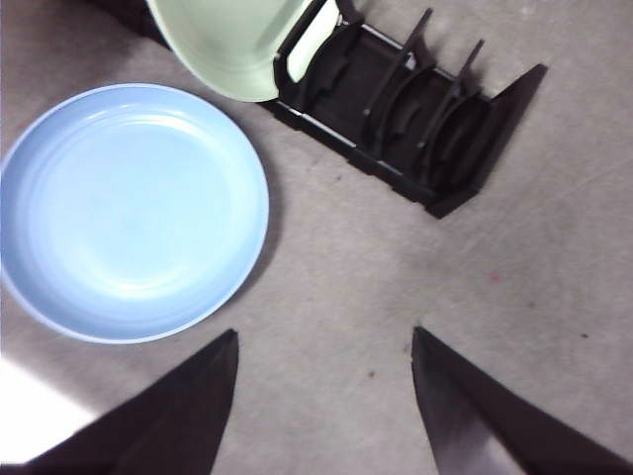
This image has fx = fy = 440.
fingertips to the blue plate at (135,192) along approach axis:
240 millimetres
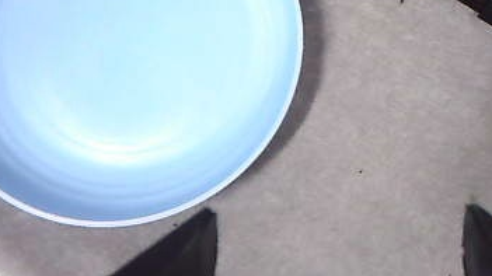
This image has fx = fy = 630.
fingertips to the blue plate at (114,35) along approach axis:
243 millimetres
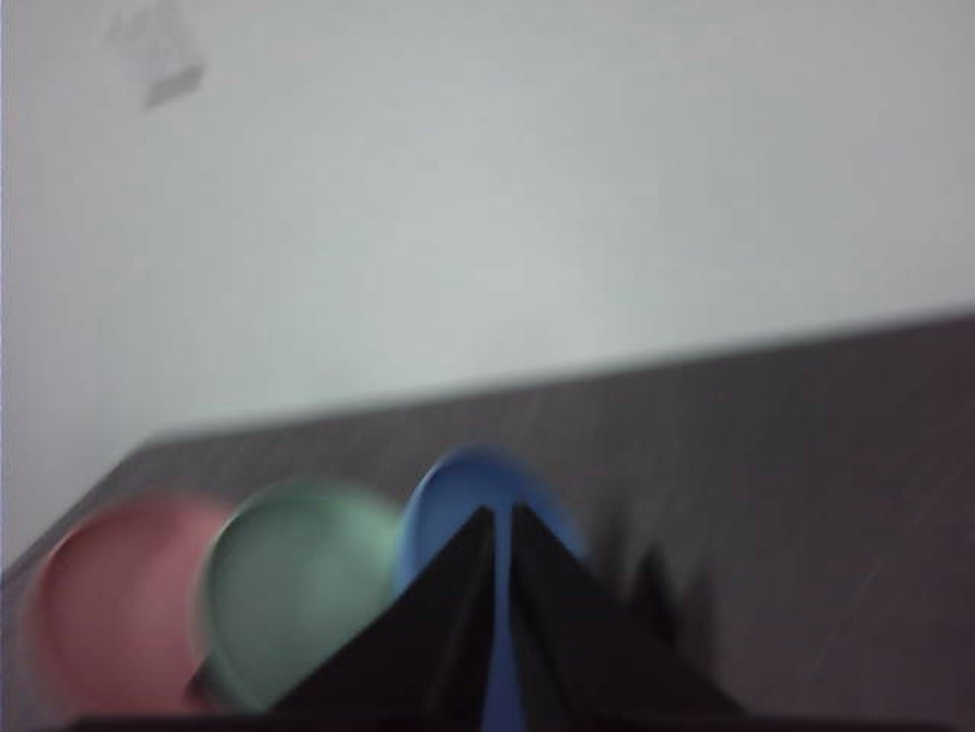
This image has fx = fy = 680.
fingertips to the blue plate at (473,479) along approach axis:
298 millimetres
